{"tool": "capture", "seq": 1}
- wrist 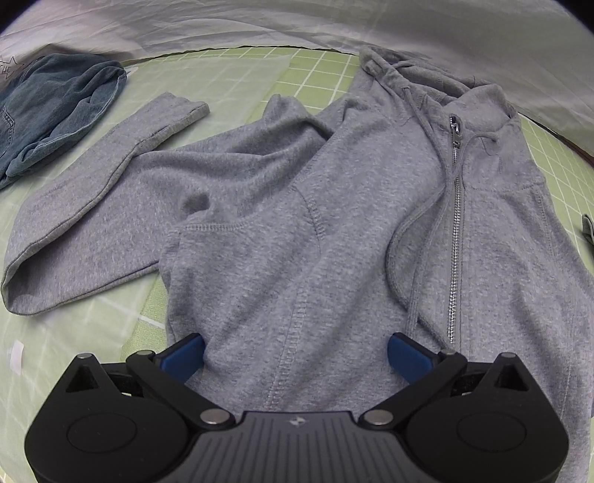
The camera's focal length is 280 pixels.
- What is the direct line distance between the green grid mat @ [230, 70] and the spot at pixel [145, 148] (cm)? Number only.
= 18.0
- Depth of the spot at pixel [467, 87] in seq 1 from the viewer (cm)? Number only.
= 26.0
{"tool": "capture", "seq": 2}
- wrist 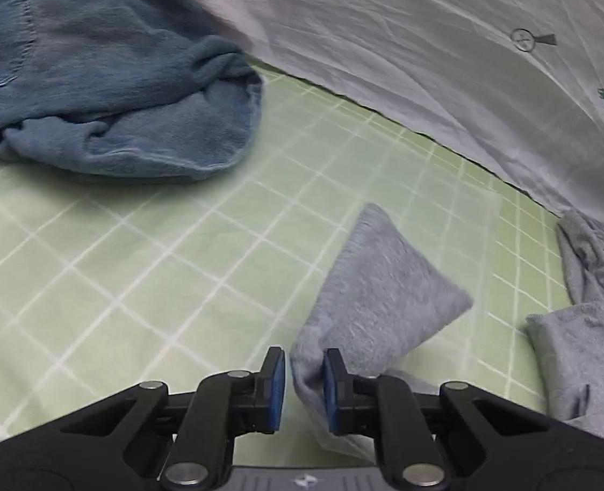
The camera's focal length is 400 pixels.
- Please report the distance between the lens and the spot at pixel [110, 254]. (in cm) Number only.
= 21.8
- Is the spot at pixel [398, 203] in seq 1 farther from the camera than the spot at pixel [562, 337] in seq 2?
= no
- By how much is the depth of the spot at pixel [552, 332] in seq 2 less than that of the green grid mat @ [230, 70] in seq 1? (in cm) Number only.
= 4.7
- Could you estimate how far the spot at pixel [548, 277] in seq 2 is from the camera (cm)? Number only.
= 33.1
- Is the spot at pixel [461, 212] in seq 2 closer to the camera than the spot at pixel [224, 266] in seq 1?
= no
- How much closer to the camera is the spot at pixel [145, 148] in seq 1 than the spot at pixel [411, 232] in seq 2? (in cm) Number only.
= 10.0
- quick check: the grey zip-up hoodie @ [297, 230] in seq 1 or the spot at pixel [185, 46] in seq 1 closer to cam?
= grey zip-up hoodie @ [297, 230] in seq 1
